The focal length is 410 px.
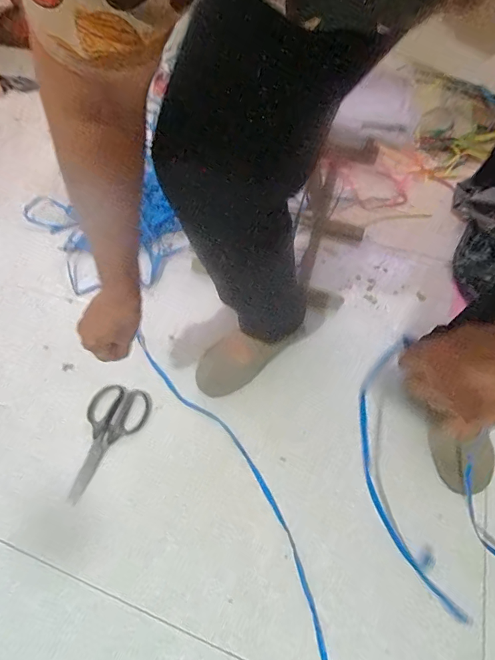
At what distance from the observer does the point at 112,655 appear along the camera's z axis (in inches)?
19.10

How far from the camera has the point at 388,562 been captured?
535 mm

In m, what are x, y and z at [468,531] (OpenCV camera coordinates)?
(0.300, 0.274, 0.550)

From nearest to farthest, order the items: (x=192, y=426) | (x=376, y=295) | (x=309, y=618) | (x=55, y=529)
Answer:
1. (x=309, y=618)
2. (x=55, y=529)
3. (x=192, y=426)
4. (x=376, y=295)

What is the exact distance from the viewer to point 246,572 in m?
0.526

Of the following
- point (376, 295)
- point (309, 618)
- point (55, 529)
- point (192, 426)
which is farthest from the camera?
point (376, 295)

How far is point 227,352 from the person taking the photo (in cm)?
70.1

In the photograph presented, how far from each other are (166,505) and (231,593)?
0.479 feet

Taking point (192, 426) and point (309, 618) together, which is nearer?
point (309, 618)

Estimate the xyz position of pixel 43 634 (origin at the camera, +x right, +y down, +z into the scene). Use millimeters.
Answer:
(-252, 377, 502)

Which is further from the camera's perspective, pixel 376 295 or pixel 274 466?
pixel 376 295

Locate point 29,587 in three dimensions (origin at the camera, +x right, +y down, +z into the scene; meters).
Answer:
(-0.286, 0.338, 0.532)

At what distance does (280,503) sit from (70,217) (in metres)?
0.790

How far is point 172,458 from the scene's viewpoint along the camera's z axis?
625 millimetres

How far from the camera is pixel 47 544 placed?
54.1 cm

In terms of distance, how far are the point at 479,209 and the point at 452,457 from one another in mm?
603

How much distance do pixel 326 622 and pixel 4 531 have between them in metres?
0.437

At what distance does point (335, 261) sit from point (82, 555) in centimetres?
69.8

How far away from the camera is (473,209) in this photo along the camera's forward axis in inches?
36.44

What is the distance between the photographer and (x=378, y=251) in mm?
904

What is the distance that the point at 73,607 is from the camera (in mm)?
521

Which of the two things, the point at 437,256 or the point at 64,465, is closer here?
the point at 64,465

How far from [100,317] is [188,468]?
0.290m
